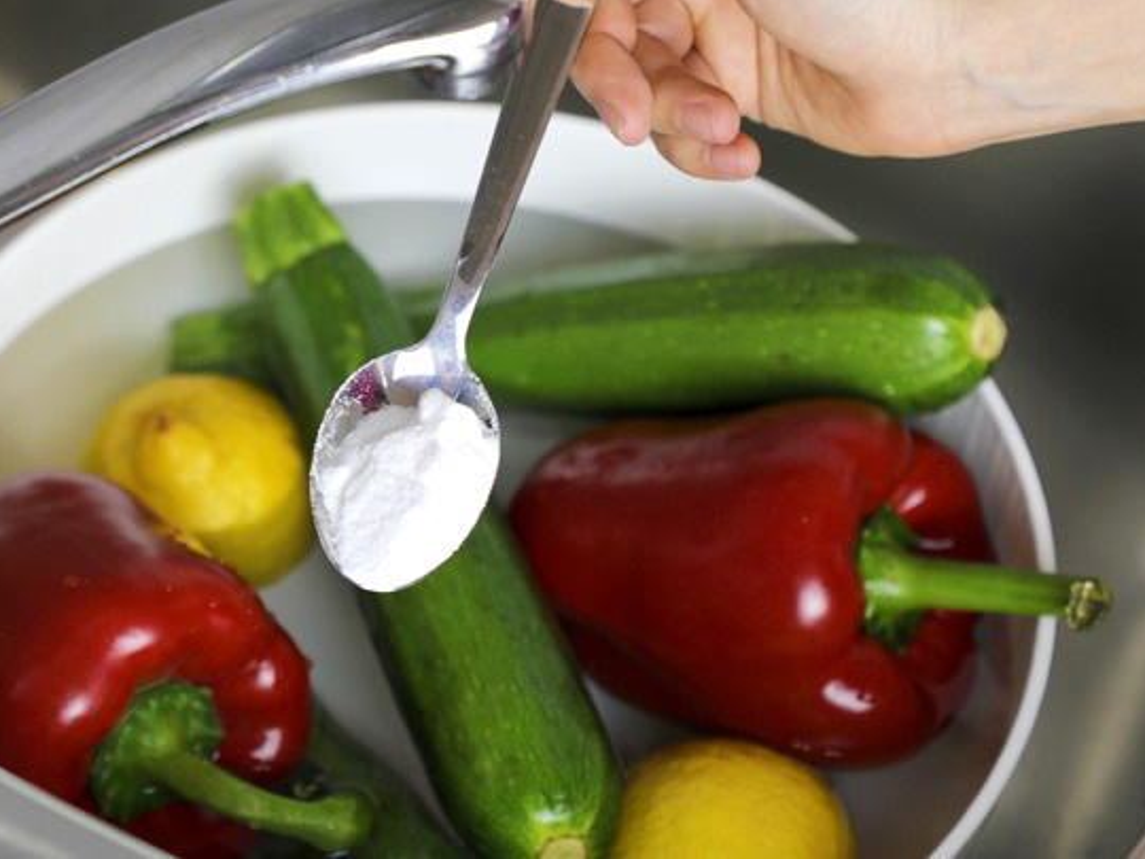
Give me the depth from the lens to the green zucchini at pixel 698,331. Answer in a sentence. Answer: The green zucchini at pixel 698,331 sits about 47 centimetres away.
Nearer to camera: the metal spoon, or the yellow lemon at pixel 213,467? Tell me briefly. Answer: the metal spoon
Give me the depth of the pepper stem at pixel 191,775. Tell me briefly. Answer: 42 centimetres, roughly.
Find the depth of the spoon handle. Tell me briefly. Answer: 37 centimetres from the camera.
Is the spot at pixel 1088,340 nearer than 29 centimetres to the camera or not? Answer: No
